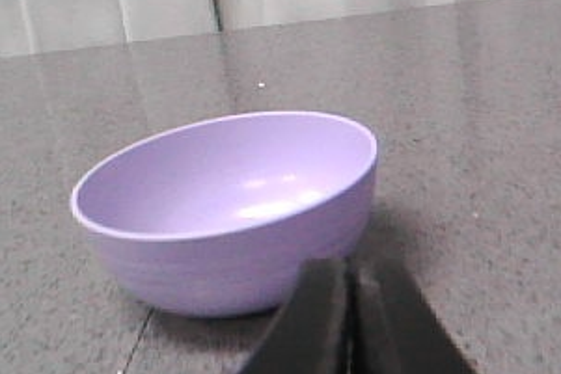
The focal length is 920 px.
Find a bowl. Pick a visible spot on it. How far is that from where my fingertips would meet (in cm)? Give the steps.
Where the fingertips would meet: pixel (354, 324), depth ≈ 12.0 cm
Bowl: pixel (204, 216), depth ≈ 44.8 cm
Forward = object depth − fingertip depth = 44.8 − 12.0 = 32.8 cm
Right of the fingertips ≈ -7.3 cm
Down from the fingertips ≈ 2.9 cm
Straight-line distance = √(forward² + right² + down²) = √(32.8² + (-7.3)² + 2.9²) = 33.7 cm
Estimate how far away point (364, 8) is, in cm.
91.4
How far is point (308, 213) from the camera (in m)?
0.350
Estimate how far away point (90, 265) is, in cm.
46.1
